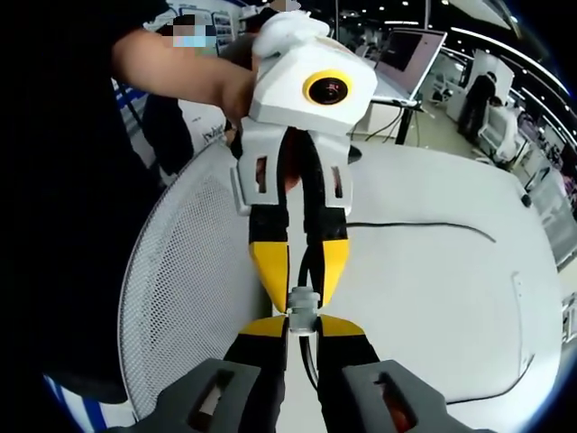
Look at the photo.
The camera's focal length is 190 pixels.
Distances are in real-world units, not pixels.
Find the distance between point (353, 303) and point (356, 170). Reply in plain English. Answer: The distance is about 28.6 centimeters.
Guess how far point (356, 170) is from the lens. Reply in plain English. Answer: It's 40.6 centimeters away.
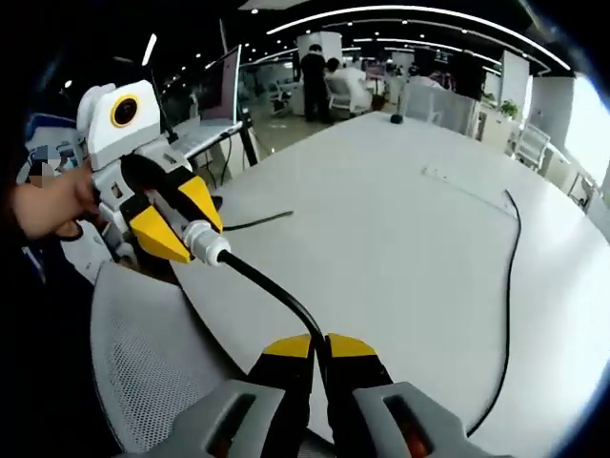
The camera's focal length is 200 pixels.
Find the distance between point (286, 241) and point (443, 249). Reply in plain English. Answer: The distance is about 27.8 centimeters.
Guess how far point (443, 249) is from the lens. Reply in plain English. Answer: It's 29.7 centimeters away.
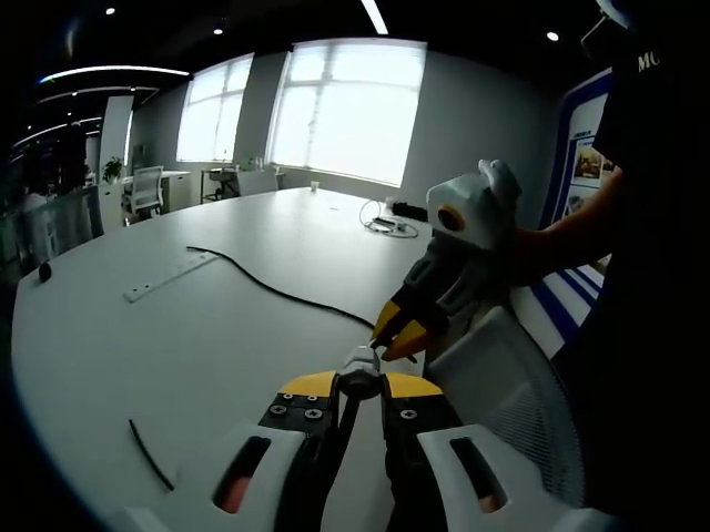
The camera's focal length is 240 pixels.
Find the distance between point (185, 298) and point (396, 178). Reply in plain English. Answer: The distance is about 234.7 centimeters.
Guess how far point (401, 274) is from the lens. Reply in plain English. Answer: It's 70.9 centimeters away.
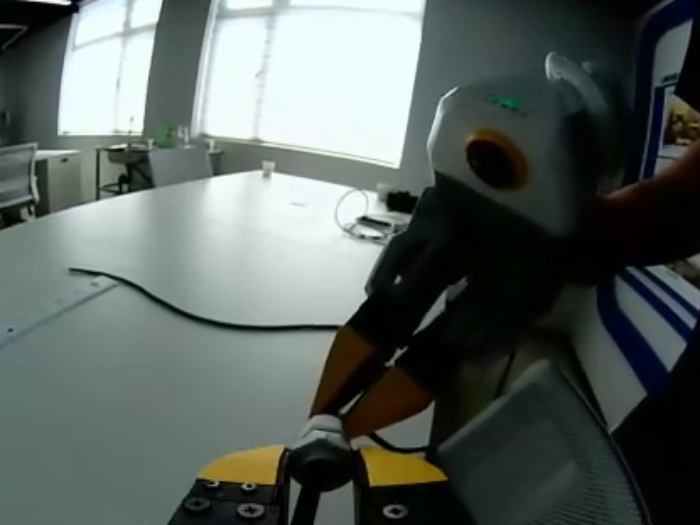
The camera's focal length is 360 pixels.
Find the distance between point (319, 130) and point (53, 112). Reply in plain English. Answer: The distance is about 393.6 centimeters.
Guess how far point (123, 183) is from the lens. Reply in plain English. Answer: It's 289.3 centimeters away.
